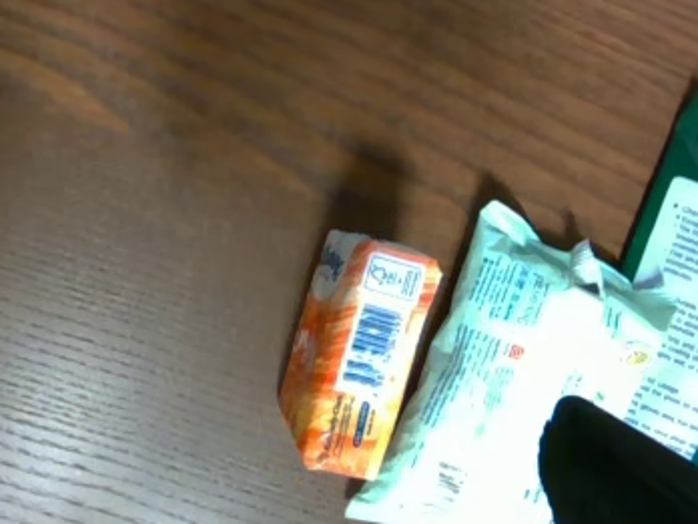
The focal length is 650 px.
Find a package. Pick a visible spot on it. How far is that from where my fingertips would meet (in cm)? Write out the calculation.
Where the fingertips would meet: pixel (255, 433), depth ≈ 9.5 cm
Package: pixel (374, 282), depth ≈ 20.3 cm
Forward = object depth - fingertip depth = 20.3 - 9.5 = 10.8 cm
Right of the fingertips ≈ 3.6 cm
Down from the fingertips ≈ -0.9 cm
Distance = √(forward² + right² + down²) = √(10.8² + 3.6² + (-0.9)²) = 11.4 cm
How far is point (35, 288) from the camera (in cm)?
24.5
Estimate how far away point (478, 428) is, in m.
0.236
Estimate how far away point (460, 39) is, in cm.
25.9
